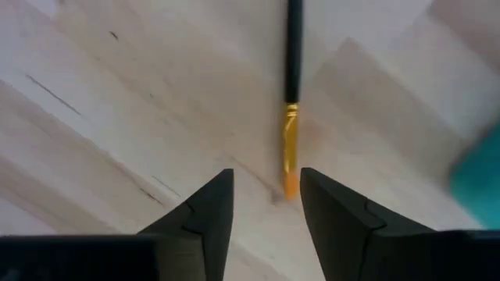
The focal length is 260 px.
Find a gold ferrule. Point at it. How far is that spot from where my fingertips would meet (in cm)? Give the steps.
Where the fingertips would meet: at (273, 182), depth: about 10.9 cm
Gold ferrule: at (292, 106), depth: about 13.2 cm
Forward = object depth - fingertip depth = 13.2 - 10.9 = 2.3 cm
Right of the fingertips: about 1.2 cm
Down from the fingertips: about -3.6 cm
Distance = sqrt(forward^2 + right^2 + down^2) = sqrt(2.3^2 + 1.2^2 + (-3.6)^2) = 4.4 cm
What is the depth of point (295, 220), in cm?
15.7
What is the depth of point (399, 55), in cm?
12.5
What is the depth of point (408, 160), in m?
0.141
